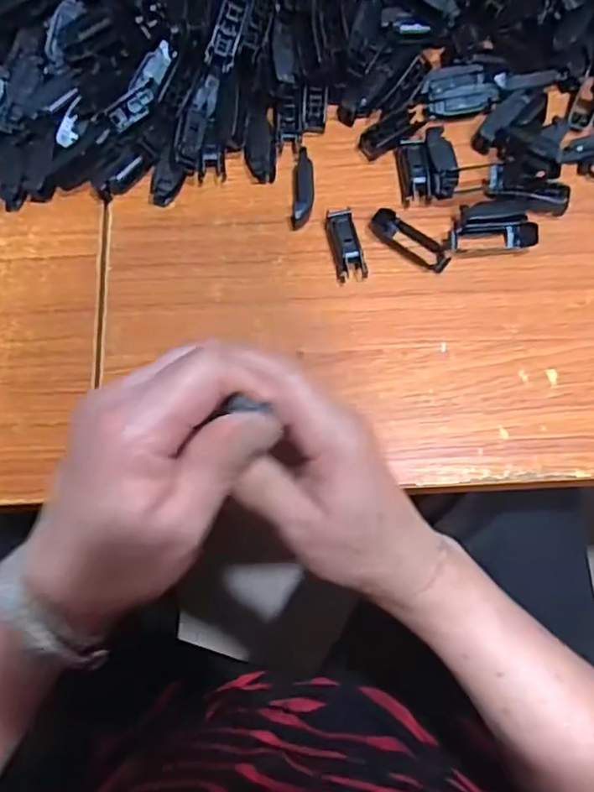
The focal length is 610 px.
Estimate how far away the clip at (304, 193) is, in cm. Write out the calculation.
Edge pixels: (304, 146), (300, 228)
Real span ≈ 5.5 cm
Apparent span = √((304 − 300)² + (228 − 146)²) = 82 px
Depth = focal length × real span ÷ apparent span = 610 × 5.5 ÷ 82 = 40.9 cm
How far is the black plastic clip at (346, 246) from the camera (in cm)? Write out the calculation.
Edge pixels: (344, 209), (361, 278)
Real span ≈ 4.6 cm
Apparent span = √((361 − 344)² + (278 − 209)²) = 71 px
Depth = focal length × real span ÷ apparent span = 610 × 4.6 ÷ 71 = 39.5 cm
